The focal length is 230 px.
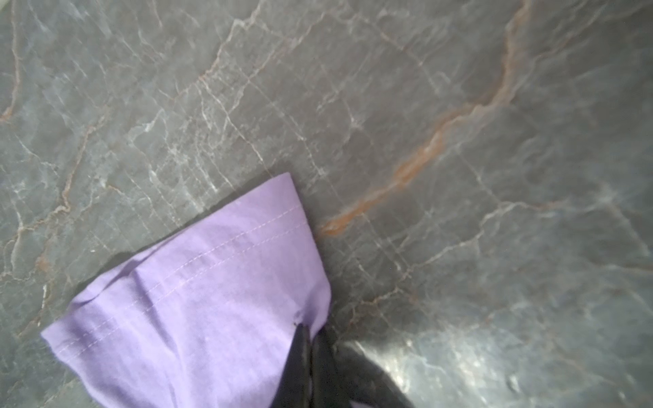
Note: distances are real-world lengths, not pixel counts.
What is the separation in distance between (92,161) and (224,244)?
9.2 centimetres

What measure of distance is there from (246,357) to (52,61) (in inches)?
7.05

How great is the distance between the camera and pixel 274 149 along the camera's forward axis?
0.095 meters

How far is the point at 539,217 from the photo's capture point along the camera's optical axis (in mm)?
74

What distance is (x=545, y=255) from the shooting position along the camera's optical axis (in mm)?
74

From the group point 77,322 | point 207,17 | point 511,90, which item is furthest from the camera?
point 77,322

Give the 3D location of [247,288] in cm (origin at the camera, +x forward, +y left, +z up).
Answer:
(10.3, 2.9, -3.5)

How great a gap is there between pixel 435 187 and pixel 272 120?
6.7cm

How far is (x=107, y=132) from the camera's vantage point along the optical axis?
0.390 feet

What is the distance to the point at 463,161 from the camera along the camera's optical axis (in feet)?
0.255

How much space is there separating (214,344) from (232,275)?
0.035 meters

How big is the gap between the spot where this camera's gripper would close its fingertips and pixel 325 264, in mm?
28

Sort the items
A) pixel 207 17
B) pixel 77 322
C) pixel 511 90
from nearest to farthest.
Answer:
pixel 511 90 → pixel 207 17 → pixel 77 322

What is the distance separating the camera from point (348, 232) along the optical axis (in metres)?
0.091

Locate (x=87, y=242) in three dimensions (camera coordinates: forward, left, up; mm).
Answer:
(133, 131, -21)

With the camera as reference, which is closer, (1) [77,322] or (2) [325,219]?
(2) [325,219]

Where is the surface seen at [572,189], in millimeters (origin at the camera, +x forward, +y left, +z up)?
(71, -80, 4)

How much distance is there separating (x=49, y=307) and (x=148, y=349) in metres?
0.091

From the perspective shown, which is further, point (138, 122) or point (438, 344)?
point (138, 122)

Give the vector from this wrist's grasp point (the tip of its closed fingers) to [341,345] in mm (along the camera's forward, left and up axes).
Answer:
(3, -13, -6)

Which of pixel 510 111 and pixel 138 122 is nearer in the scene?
pixel 510 111

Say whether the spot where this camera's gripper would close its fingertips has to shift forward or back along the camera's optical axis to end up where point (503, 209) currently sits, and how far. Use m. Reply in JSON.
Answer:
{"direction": "back", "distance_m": 0.018}

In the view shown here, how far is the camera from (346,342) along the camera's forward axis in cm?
9.6

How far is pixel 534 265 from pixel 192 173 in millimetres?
138

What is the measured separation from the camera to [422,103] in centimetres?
7.9

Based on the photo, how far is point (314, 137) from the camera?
9.0cm

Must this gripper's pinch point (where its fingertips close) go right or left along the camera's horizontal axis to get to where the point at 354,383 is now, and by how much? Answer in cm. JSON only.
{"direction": "right", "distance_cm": 1.9}
